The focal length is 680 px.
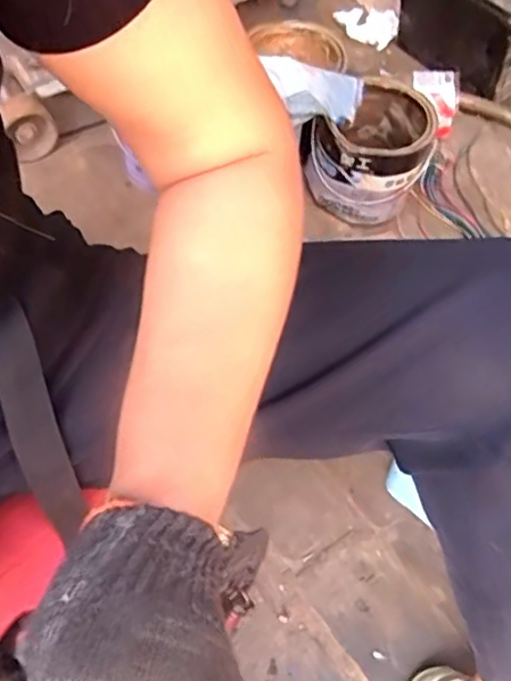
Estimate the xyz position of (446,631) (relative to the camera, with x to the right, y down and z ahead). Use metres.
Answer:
(0.203, 0.308, 0.728)

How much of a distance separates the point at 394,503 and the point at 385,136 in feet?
1.913

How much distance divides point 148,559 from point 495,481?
0.322 m

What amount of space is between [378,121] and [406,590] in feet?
2.273

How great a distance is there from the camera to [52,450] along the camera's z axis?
0.459 metres

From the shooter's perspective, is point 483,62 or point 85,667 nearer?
point 85,667

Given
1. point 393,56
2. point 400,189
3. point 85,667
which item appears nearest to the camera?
point 85,667

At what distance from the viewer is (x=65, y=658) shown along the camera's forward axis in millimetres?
184

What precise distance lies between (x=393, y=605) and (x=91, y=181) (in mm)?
755

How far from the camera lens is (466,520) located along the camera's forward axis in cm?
51.8

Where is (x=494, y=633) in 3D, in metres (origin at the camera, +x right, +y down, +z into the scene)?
(0.197, 0.241, 0.566)

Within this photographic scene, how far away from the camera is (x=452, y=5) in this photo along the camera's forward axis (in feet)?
3.632

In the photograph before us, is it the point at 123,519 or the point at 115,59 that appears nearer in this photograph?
the point at 123,519

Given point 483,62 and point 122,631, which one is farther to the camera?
point 483,62

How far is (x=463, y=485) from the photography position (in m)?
0.490

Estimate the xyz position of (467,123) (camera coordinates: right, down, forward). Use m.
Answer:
(0.368, -0.377, 1.183)

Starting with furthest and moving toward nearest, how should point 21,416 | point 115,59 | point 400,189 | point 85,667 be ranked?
point 400,189 > point 21,416 > point 115,59 > point 85,667

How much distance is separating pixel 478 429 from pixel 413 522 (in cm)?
37.9

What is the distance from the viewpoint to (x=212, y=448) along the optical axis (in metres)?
0.260

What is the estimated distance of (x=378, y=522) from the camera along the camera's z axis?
796 mm

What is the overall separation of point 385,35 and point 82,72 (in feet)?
3.811

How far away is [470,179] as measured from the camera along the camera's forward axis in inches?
43.85

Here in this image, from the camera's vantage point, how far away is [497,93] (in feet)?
3.988
